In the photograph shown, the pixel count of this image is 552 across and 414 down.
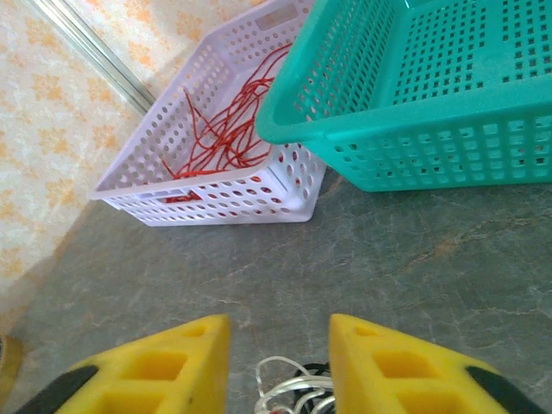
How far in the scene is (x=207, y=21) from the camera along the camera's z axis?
1.796 feet

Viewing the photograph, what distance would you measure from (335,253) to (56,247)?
548mm

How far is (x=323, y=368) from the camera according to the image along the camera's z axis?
20.8cm

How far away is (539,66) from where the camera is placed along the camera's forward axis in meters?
0.262

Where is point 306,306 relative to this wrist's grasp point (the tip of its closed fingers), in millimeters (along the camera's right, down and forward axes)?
(19, 40, 153)

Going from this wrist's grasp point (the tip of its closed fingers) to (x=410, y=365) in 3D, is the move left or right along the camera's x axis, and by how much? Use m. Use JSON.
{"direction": "right", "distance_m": 0.026}

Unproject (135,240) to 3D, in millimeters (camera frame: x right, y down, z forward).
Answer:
(-183, 46, 429)

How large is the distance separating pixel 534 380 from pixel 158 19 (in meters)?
0.662

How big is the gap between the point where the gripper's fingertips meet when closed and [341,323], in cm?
1.9

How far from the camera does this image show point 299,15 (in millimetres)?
454

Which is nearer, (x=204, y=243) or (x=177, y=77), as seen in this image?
(x=204, y=243)

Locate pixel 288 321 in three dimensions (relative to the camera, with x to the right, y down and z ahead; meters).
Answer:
(0.007, 0.086, 0.247)

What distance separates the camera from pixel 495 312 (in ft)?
0.603

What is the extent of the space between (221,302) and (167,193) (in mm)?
107

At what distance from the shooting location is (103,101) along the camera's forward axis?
674 mm

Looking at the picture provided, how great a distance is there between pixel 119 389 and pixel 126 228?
44.1 cm

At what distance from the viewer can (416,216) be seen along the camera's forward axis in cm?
24.4

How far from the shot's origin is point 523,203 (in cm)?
21.1

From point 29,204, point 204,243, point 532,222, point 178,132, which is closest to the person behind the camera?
point 532,222

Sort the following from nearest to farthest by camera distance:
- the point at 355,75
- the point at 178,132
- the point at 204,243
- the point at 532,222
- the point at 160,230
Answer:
the point at 532,222
the point at 355,75
the point at 204,243
the point at 160,230
the point at 178,132

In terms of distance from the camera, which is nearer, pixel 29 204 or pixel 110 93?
pixel 29 204

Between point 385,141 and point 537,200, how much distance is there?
0.105 meters

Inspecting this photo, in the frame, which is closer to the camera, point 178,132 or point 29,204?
point 178,132

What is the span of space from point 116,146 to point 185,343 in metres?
0.710

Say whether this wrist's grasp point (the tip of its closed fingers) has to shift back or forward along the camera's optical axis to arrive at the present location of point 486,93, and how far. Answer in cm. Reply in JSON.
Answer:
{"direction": "forward", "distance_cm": 4.7}

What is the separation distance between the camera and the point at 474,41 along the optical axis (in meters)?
0.318

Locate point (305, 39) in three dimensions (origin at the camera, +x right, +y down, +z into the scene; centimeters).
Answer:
(2.1, -13.3, 27.0)
